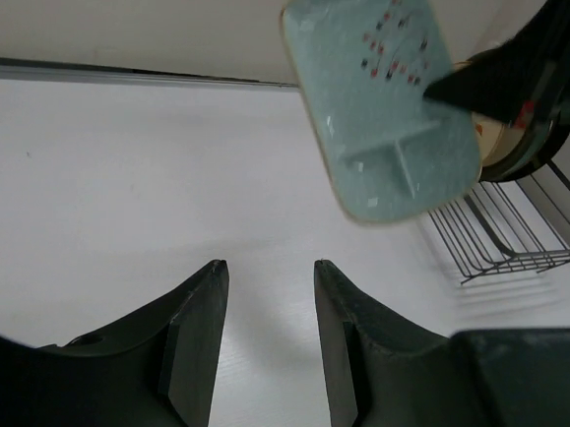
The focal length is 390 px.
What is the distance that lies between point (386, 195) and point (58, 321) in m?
0.34

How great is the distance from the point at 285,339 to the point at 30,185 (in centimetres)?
35.6

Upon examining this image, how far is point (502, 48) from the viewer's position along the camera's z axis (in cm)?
29.5

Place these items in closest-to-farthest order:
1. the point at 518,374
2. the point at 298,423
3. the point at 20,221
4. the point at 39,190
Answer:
1. the point at 518,374
2. the point at 298,423
3. the point at 20,221
4. the point at 39,190

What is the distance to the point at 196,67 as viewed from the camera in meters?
0.70

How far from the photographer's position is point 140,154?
0.54 meters

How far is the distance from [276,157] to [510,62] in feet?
1.23

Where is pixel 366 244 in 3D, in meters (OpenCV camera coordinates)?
(0.120, 0.046, 0.566)

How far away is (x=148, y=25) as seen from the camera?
24.15 inches

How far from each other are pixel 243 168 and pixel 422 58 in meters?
0.31

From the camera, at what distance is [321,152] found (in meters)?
0.33

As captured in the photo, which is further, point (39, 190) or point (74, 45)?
point (74, 45)

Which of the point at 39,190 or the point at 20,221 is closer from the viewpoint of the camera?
the point at 20,221

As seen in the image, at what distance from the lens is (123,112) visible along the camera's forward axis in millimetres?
581

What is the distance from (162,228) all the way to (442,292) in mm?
398

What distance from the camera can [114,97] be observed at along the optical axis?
0.59 metres

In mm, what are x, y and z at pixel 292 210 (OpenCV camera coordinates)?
(12, -5, 563)

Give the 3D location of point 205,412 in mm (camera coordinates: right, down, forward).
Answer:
(-23, 57, 108)

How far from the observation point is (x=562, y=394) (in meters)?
0.03

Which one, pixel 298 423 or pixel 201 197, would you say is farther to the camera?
pixel 201 197

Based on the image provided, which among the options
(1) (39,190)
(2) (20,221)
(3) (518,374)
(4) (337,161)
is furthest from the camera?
(1) (39,190)

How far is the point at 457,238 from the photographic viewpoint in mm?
632

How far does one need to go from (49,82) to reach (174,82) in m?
0.19
